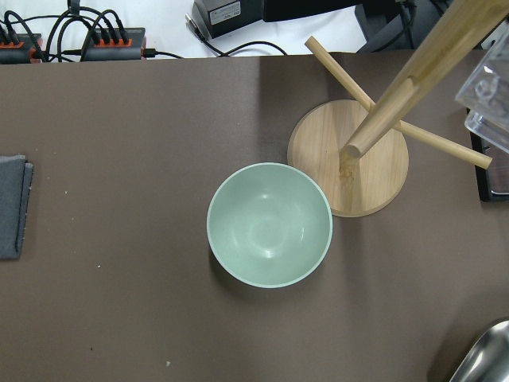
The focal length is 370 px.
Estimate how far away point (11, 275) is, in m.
0.436
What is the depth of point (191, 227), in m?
0.450
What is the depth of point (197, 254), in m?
0.443
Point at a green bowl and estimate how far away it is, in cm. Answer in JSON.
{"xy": [270, 224], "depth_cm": 44.0}
